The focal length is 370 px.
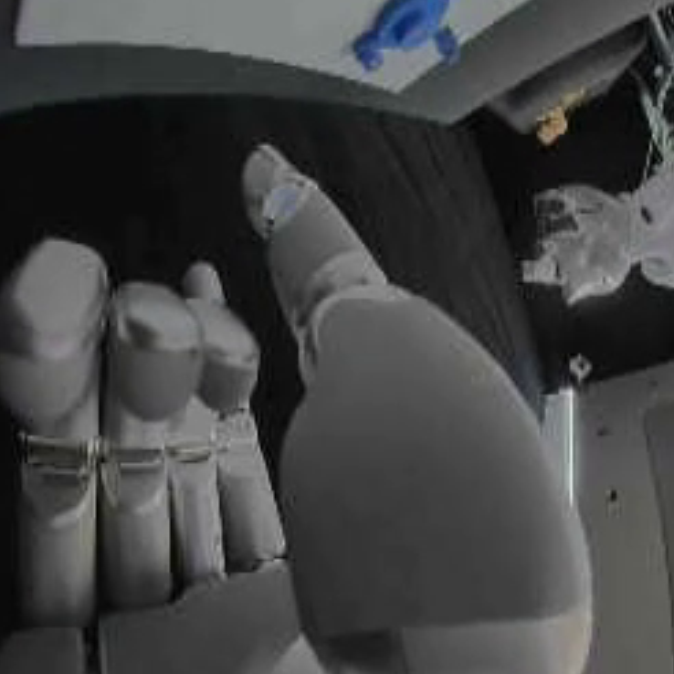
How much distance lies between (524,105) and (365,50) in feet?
4.477

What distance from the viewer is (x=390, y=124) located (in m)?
1.398

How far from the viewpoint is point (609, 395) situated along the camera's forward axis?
8.361 feet

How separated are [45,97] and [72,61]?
24 millimetres

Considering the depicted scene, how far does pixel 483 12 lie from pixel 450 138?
1.937m

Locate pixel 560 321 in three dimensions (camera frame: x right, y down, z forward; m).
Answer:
(1.869, -0.110, 2.817)

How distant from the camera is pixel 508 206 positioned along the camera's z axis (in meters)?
2.725

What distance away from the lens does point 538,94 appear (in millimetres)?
1227

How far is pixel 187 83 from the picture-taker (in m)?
0.204

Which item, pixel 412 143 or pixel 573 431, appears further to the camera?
pixel 573 431

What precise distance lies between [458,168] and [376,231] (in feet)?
3.811

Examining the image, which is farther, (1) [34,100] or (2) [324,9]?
(2) [324,9]

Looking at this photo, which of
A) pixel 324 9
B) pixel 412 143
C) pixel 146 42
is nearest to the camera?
pixel 146 42

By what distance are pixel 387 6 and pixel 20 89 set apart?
22.8cm

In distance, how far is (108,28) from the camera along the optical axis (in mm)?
122

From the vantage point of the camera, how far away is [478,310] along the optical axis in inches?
69.37

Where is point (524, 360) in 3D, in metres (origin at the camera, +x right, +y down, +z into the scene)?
(1.309, 0.120, 2.418)

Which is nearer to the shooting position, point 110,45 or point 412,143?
point 110,45

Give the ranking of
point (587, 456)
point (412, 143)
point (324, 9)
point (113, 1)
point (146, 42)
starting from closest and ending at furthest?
point (113, 1) < point (146, 42) < point (324, 9) < point (412, 143) < point (587, 456)

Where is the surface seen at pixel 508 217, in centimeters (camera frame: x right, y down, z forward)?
(137.2, -75.4, 275.4)

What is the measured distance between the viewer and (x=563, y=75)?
1.130m

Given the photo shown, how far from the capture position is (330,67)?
273 millimetres

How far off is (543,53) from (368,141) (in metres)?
0.774
